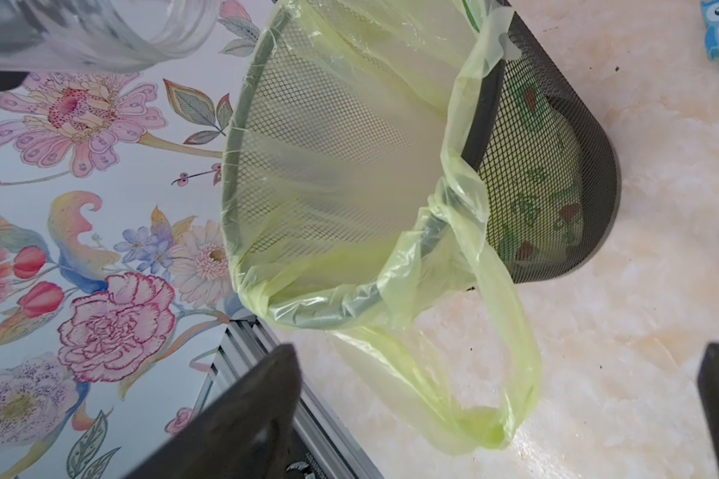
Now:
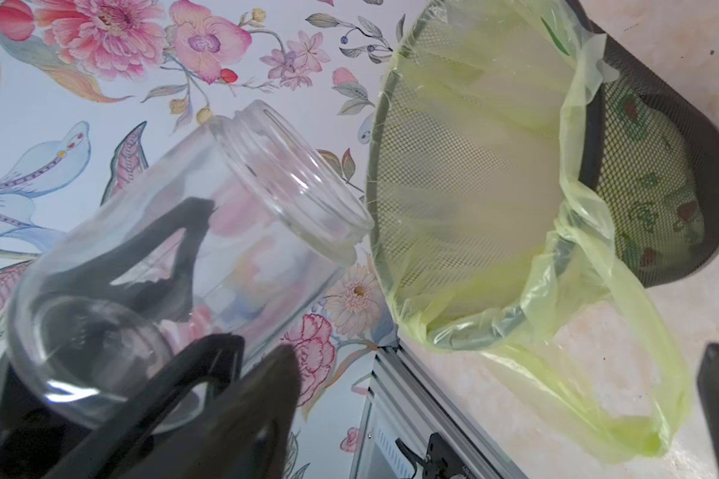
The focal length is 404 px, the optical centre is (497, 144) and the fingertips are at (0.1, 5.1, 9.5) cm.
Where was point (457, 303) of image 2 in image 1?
[310, 276]
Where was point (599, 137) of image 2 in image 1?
[490, 115]
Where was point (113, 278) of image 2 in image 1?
out of view
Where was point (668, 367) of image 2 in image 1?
[522, 360]
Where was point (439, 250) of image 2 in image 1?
[308, 218]
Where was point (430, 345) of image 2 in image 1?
[272, 320]
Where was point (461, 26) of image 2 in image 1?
out of view
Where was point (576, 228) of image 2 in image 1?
[450, 207]
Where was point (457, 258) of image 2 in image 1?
[328, 229]
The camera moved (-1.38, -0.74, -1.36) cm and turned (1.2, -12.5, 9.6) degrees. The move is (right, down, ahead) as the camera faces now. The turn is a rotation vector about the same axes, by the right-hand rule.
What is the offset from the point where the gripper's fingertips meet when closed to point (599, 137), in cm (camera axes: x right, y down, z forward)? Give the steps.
Match in image 1: (490, 115)
Lens distortion: small
Corrected for the turn = (490, 115) rotated by (-1.2, 12.5, -9.6) degrees = (575, 117)
Parallax in x = 575 - 599 = -24 px
Pixels from centre = 575 - 497 = 78 px
Depth = (focal length · move right - pixels from centre · move ahead) / parallax = (404 · (-1.38) - 78 · (-1.36)) / (-24) = (-557.52 - (-106.08)) / (-24) = -451.44 / (-24) = 18.8 cm
Right of the camera = (x - centre x) · depth / focal length = (599 - 497) · 18.8 / 404 = 4.7 cm
Down from the camera = (y - centre y) · depth / focal length = (137 - 144) · 18.8 / 404 = -0.3 cm
Offset = (right, down, depth) - fingertips = (4.7, -0.3, 18.8) - (0.1, 5.1, 9.5) = (4.6, -5.4, 9.3) cm
Between the fingers? no
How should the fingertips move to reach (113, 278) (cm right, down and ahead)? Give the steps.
Match in image 1: out of view, so can't triangulate
Estimated depth ≈ 13.2 cm
Right of the camera ≈ -12.6 cm
Down from the camera ≈ 4.1 cm
Offset = (right, down, depth) - fingertips = (-12.6, 4.1, 13.2) - (0.1, 5.1, 9.5) = (-12.7, -1.0, 3.7) cm
Between the fingers? no
